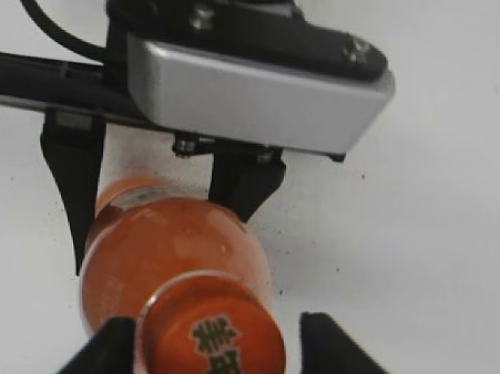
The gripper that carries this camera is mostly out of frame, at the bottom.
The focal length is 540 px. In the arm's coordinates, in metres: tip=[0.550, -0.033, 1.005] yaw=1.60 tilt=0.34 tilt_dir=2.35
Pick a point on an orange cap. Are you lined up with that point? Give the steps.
Orange cap: at (213, 352)
Going straight down, the gripper lands at: (221, 359)
Gap right in the image ≈ -0.004 m
Gap up in the image ≈ 0.005 m
Image right, in the arm's axes = (cos(yaw), sin(yaw)) = (cos(1.60), sin(1.60)) = (-0.029, 1.000)
Image up, in the arm's axes = (-sin(yaw), cos(yaw)) = (-1.000, -0.029)
Move = gap right × image right + gap up × image up = -0.004 × (-0.029, 1.000) + 0.005 × (-1.000, -0.029) = (-0.005, -0.004) m
New position = tip + move = (0.550, -0.033) + (-0.005, -0.004) = (0.545, -0.037) m
Distance to move = √((-0.005)² + (-0.004)²) = 0.006 m
Lined up (within 0.02 m)? 0.006 < 0.02, so yes
